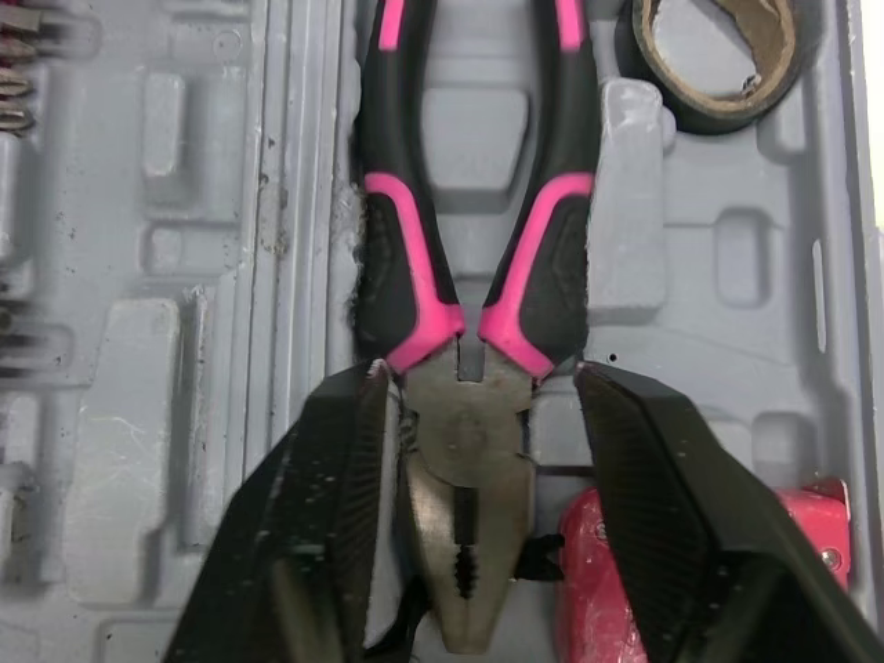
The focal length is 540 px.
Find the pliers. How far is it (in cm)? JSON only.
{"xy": [467, 470], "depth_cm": 11.3}
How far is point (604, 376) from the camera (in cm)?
10.0
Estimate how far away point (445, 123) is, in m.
0.13
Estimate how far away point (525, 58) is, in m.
0.13
